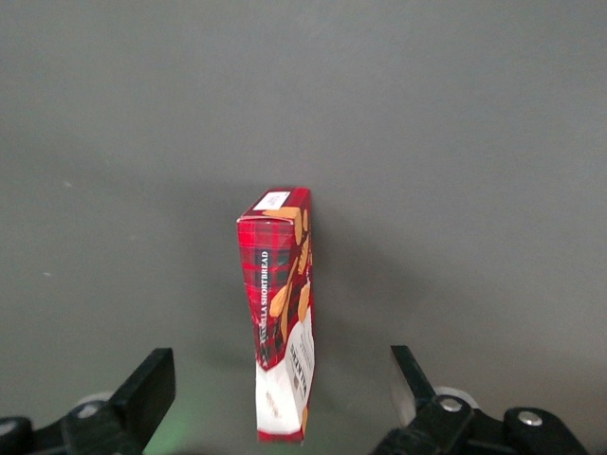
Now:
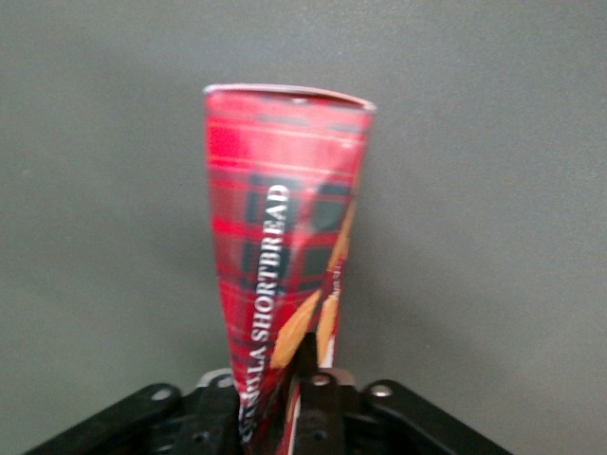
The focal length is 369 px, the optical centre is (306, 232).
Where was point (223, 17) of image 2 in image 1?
[227, 152]
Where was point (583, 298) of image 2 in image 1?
[439, 270]
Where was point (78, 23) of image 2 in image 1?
[155, 162]
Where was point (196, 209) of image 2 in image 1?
[225, 247]
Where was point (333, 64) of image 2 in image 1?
[285, 168]
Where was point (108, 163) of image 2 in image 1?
[176, 229]
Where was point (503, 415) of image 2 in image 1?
[411, 341]
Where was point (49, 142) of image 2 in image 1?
[144, 221]
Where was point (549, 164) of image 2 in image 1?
[404, 204]
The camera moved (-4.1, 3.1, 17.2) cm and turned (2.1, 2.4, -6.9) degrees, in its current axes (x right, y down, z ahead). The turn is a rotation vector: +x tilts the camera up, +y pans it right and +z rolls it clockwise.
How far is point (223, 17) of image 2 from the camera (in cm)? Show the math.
Match in image 1: (227, 152)
Lens distortion: small
Without the rotation = (227, 152) rotated by (-2.1, -2.4, 6.9) degrees = (221, 156)
Shift in y = 156 - 17 = 139 px
Pixels from centre = 156 - 232 = -76 px
Depth = (focal length * move down - pixels from centre * move ahead) / shift = (369 * 3.1 - (-76) * 17.2) / 139 = (1143.9 - (-1307.2)) / 139 = 2451.1 / 139 = 17.6 cm
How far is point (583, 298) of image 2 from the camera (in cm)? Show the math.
Match in image 1: (439, 270)
Lens distortion: small
Without the rotation = (439, 270) rotated by (-2.1, -2.4, 6.9) degrees = (416, 298)
Shift in x = 416 - 583 = -167 px
Pixels from centre = 416 - 306 = 110 px
Depth = (focal length * move right - pixels from centre * move ahead) / shift = (369 * (-4.1) - 110 * 17.2) / (-167) = (-1512.9 - 1892) / (-167) = -3404.9 / (-167) = 20.4 cm
